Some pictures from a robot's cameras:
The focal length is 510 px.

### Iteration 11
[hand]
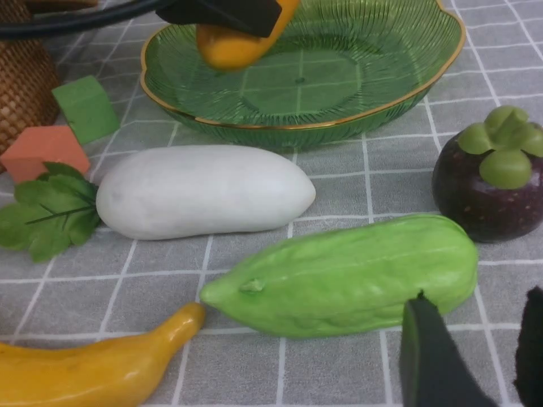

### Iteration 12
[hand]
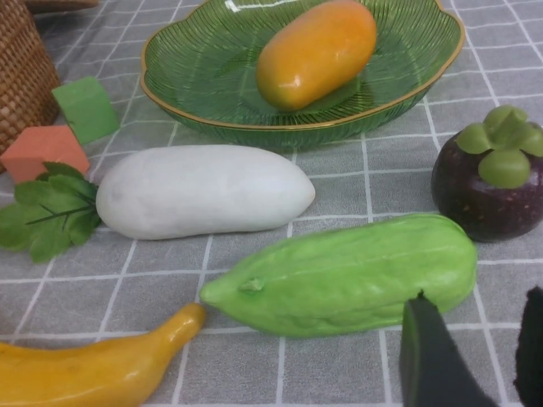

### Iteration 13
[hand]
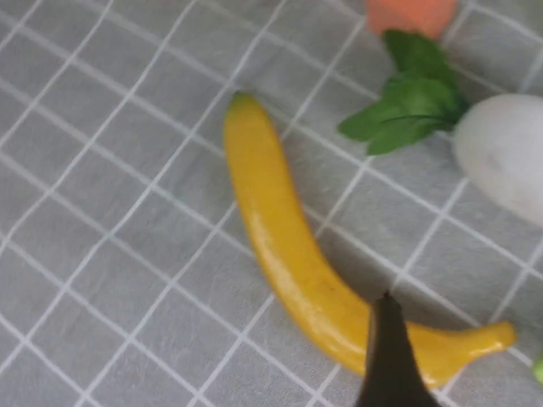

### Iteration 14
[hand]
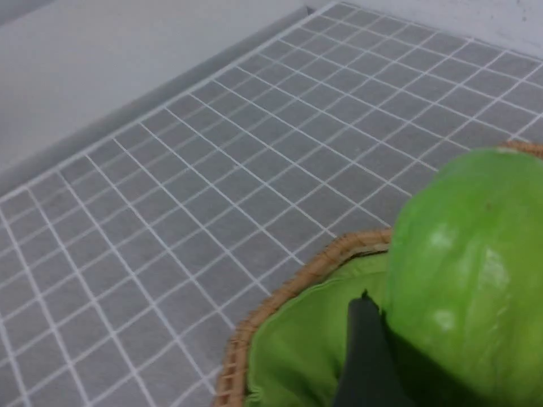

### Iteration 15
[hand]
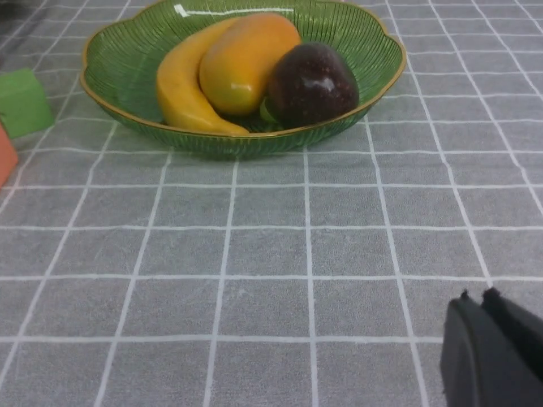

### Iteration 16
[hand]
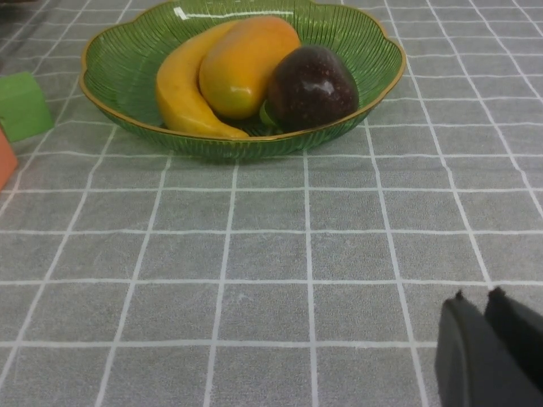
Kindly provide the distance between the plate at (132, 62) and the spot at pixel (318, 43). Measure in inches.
6.5

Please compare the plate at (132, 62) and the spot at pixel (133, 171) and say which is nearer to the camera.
spot at pixel (133, 171)

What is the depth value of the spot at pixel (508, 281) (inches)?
10.9

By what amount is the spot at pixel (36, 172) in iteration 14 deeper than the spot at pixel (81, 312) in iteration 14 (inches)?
5.2

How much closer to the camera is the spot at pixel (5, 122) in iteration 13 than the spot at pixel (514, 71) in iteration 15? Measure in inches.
4.2

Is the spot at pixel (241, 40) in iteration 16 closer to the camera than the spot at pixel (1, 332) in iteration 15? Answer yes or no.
No.

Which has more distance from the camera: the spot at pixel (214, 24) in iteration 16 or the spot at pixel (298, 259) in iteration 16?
spot at pixel (214, 24) in iteration 16

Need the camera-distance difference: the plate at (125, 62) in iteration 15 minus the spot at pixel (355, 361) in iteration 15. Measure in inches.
7.8

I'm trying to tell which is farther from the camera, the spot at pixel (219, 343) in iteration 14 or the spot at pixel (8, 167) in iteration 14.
spot at pixel (8, 167) in iteration 14

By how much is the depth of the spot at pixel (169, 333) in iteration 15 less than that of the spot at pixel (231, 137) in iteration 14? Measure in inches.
13.2

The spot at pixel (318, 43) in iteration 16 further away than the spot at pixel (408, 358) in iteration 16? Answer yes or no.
Yes.

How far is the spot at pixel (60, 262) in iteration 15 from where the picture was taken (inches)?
11.6

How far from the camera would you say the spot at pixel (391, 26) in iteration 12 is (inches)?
17.8

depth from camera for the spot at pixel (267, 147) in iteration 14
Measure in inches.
22.2

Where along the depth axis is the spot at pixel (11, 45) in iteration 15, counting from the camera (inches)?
20.2

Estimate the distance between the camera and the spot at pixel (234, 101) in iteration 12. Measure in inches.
16.8

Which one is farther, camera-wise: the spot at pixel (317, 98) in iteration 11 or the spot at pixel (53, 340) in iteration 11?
spot at pixel (317, 98) in iteration 11

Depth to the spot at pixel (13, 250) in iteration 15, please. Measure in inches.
12.0

